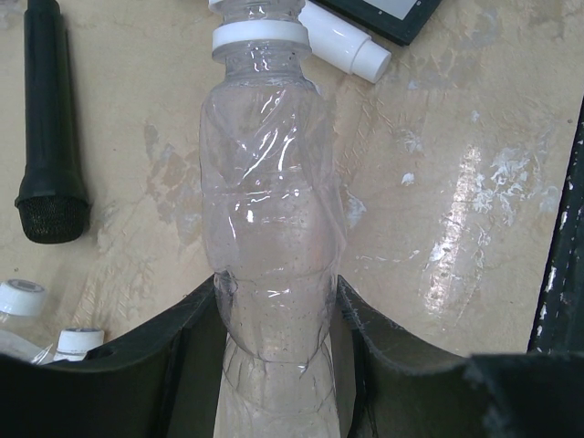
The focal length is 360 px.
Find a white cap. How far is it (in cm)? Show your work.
Location: (23, 297)
Endpoints: (23, 280), (23, 316)
Span in pixels = 316 - 280 = 36 px
Actual span: about 2.8 cm
Distance from the camera = focal length * actual span / span in pixels = 360 * 2.8 / 36 = 28.0 cm
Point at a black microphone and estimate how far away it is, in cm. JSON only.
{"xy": [51, 203], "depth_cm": 27.0}
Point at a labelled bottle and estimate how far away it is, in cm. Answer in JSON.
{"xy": [275, 228], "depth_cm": 10.0}
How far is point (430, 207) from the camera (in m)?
0.266
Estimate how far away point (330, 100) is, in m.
0.291
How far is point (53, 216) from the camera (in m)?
0.273
